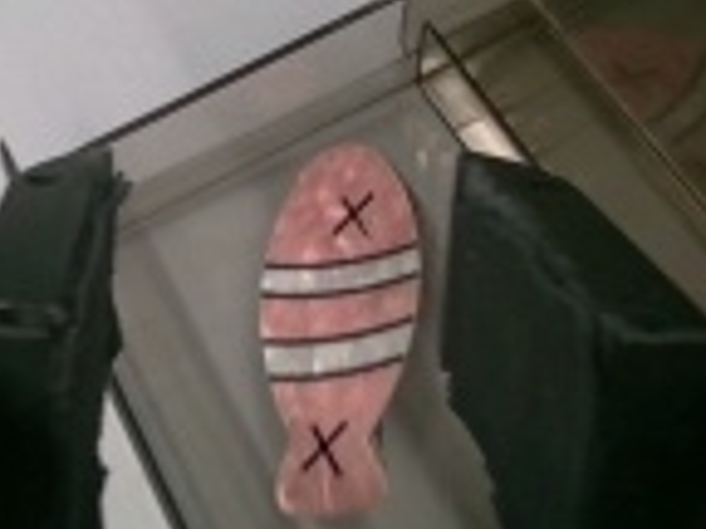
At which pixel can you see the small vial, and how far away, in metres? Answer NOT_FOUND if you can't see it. NOT_FOUND
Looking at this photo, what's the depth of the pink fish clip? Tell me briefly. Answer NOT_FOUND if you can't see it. The pink fish clip lies at roughly 0.16 m from the camera.
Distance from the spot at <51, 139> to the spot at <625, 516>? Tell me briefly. The spot at <51, 139> lies at a distance from the spot at <625, 516> of about 0.13 m.
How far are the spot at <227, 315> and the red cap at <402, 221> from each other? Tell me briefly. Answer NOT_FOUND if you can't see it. NOT_FOUND
